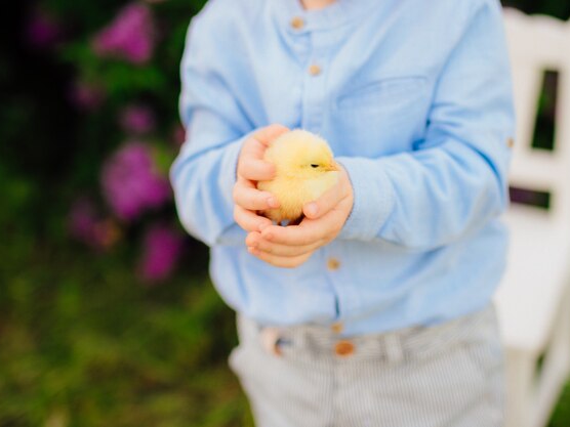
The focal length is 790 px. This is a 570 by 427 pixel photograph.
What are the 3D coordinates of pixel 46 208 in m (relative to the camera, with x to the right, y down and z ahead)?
(-0.90, -0.02, 2.99)

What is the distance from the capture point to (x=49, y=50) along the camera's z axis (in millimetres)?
3051

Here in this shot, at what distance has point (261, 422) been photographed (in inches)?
54.1

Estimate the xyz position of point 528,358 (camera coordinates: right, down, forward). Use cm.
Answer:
(49, 29, 159)

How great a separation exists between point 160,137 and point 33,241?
862 mm

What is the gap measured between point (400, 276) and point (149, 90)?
1396 millimetres

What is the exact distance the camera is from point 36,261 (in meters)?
2.84

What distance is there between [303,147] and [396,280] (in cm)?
34

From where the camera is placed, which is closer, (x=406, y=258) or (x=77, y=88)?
(x=406, y=258)

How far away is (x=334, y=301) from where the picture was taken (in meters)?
1.14

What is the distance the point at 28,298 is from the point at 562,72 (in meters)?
1.86

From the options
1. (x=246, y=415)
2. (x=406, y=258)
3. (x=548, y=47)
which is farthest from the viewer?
(x=246, y=415)

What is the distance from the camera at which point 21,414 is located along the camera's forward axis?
2.28 m

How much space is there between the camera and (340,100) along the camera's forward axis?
111 cm

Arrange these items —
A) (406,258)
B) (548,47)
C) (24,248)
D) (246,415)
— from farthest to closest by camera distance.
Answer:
1. (24,248)
2. (246,415)
3. (548,47)
4. (406,258)

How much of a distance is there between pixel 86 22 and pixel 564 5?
1.47 meters

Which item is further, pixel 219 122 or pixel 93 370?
pixel 93 370

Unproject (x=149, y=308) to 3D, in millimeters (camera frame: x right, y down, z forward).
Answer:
(-451, 317, 2618)

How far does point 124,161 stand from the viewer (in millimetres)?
2327

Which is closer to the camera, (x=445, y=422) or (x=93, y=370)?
(x=445, y=422)

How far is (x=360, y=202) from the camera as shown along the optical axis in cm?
98

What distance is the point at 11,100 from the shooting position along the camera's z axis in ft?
10.4

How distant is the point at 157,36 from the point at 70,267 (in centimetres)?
104
